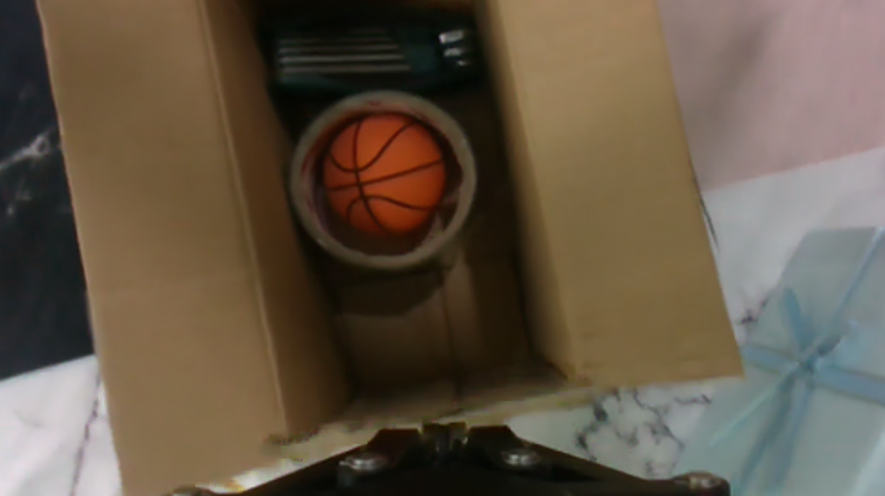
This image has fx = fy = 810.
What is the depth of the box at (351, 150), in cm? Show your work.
Physical size ≈ 20.3 cm
Opposite edges: (76, 209), (670, 82)
Apparent size = √((670 - 76)² + (209 - 82)²) = 607 px
Distance = focal length · physical size / apparent size = 810 · 20.3 / 607 = 27.1 cm
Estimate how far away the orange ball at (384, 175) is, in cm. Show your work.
Physical size ≈ 5.9 cm
Opposite edges: (384, 113), (384, 235)
Apparent size = 235 - 113 = 122 px
Distance = focal length · physical size / apparent size = 810 · 5.9 / 122 = 39.2 cm
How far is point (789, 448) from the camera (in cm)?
33.5
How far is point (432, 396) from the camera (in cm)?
36.4
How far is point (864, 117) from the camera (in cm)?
44.5
